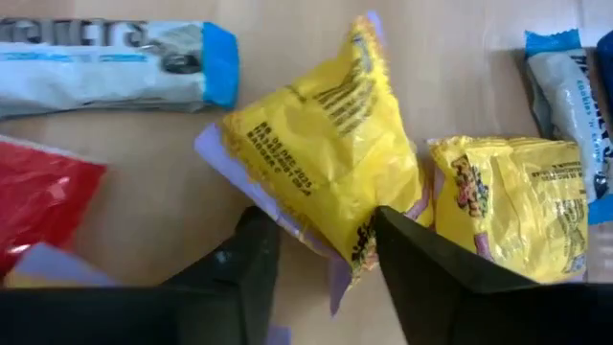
(1) I need to line up with the yellow candy @ (511, 204). How far sideways? Tell me briefly.
Solution: For the yellow candy @ (511, 204): 2.5 in right.
(2) does the red candy pack fall within 2 in of gripper tips
True or false?
Solution: false
(3) For the yellow candy @ (511, 204), give the up-or-down offset from the gripper's boresight in the wrist image. Tell me briefly.
Solution: You need 0.2 in up.
